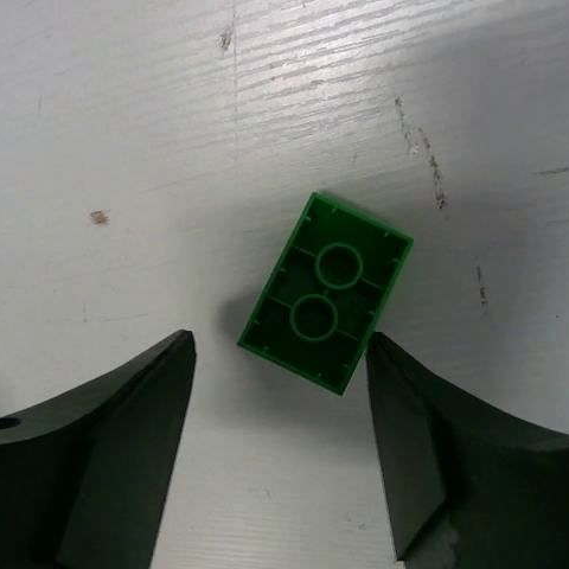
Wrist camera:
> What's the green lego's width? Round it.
3 cm.
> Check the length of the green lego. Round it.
5 cm.
